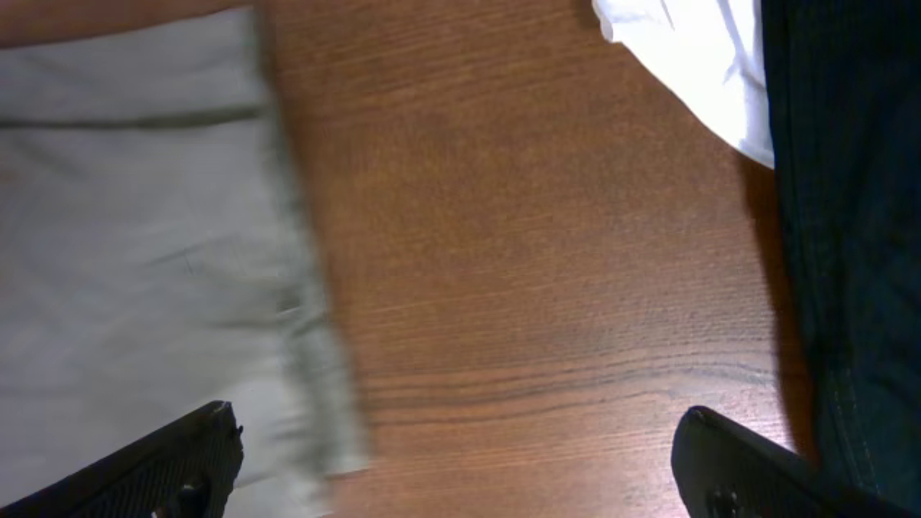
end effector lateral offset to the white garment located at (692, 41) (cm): right: 11
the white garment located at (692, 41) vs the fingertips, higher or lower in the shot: higher
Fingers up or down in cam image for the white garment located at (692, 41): up
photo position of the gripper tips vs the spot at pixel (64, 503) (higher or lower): higher
